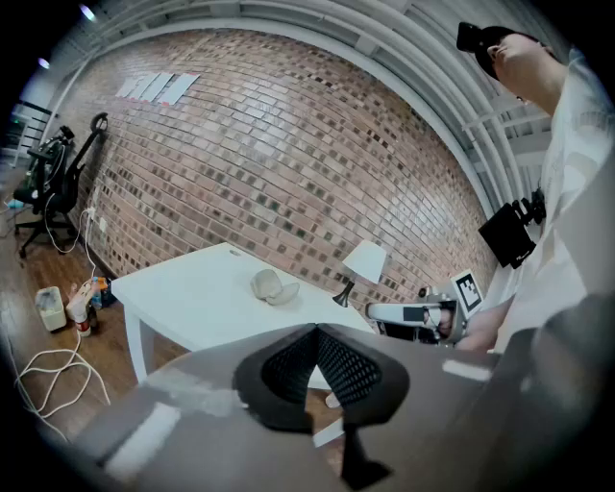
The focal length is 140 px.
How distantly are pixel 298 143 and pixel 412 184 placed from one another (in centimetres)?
80.4

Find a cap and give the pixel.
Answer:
[272,286]

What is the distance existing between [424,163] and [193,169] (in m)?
1.528

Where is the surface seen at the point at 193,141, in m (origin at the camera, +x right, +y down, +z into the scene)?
(-0.653, -0.596, 0.569)

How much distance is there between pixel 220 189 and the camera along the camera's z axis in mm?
650

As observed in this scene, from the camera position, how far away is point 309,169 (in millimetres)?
719

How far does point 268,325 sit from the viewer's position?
31.1cm

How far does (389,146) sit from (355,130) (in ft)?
0.862

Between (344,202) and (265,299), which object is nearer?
(265,299)

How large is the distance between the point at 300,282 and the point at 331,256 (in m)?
0.223

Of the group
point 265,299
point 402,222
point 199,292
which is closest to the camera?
point 199,292

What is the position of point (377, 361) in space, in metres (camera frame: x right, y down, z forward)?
(0.031, 0.054, 0.054)

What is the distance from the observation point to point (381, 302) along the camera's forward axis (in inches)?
36.01

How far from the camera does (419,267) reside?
37.15 inches

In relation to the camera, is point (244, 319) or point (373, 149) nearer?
point (244, 319)

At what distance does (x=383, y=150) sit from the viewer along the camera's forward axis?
774 mm

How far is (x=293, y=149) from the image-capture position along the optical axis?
0.687 meters

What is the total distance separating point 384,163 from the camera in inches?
31.01
